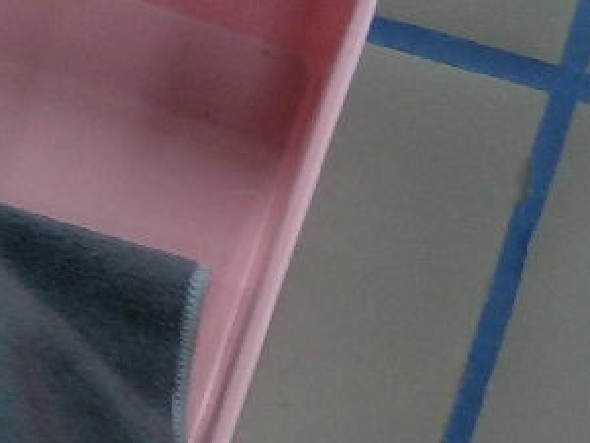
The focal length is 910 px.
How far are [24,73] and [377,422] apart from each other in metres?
0.181

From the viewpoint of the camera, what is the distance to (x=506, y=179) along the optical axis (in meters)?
0.333

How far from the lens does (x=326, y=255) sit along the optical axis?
33.2cm

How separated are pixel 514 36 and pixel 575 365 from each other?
4.76 inches

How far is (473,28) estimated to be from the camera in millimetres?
333

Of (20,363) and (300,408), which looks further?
(300,408)

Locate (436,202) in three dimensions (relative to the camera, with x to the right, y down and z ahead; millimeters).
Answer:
(51, -7, 332)

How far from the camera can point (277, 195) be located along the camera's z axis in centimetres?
32.7

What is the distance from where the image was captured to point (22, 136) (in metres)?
0.327

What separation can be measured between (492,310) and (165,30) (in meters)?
0.156

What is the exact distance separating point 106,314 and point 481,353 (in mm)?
136

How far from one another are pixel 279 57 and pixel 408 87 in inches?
1.89

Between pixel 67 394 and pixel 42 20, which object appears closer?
pixel 67 394

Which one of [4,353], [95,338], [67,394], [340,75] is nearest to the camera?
[340,75]

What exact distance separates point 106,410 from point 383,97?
0.148 meters

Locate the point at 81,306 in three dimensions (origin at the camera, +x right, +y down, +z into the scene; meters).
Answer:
(-0.076, 0.030, 0.320)

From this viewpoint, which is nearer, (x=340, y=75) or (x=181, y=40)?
(x=340, y=75)

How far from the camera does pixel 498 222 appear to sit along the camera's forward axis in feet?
1.091

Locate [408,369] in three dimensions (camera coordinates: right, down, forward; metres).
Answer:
(0.041, 0.054, 0.332)

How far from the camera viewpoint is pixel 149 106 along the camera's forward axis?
32.8 cm

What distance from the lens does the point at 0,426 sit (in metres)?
0.270

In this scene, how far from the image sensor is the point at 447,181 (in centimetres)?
33.2

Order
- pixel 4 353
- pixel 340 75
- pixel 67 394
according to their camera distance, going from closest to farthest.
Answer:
pixel 340 75
pixel 4 353
pixel 67 394
